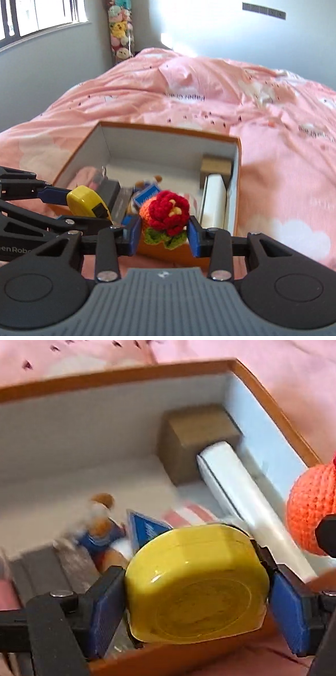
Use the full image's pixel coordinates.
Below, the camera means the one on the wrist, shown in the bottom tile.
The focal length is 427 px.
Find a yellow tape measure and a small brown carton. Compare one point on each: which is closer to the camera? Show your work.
Yellow tape measure: pixel (196, 586), depth ~ 12.7 cm
Small brown carton: pixel (196, 438), depth ~ 38.1 cm
Compare the depths: 12.7 < 38.1
Answer: yellow tape measure
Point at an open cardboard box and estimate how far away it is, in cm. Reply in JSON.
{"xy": [63, 389], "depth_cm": 32.0}
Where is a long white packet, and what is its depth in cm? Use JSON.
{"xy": [245, 491], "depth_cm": 35.7}
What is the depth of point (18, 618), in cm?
9.0
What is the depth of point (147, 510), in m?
0.382
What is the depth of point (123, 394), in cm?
35.4
